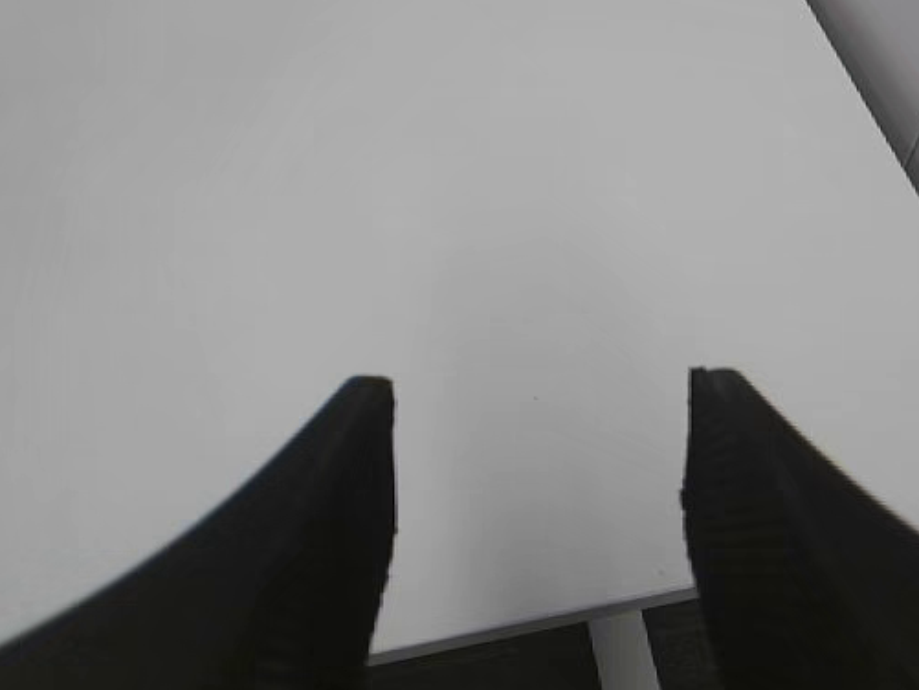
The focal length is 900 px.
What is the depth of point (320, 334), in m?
0.389
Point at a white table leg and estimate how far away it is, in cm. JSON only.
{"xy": [626, 672], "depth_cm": 102.1}
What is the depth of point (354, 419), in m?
0.102
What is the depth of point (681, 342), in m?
0.394
